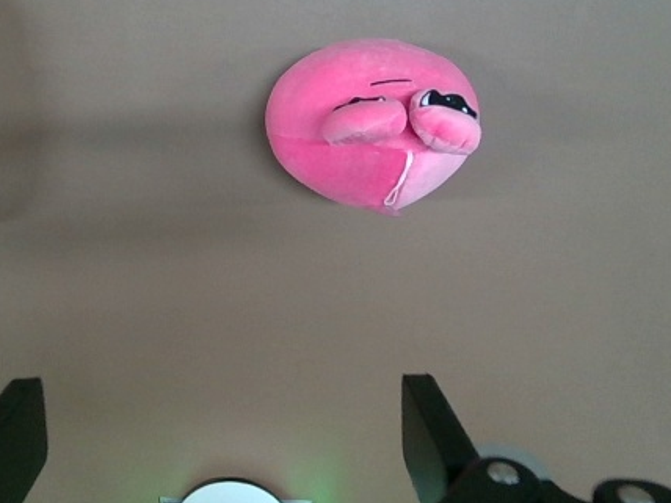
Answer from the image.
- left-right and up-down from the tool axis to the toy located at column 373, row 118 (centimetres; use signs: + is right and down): (9, -6)
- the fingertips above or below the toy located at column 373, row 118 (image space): below
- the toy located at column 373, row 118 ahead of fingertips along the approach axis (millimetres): 278
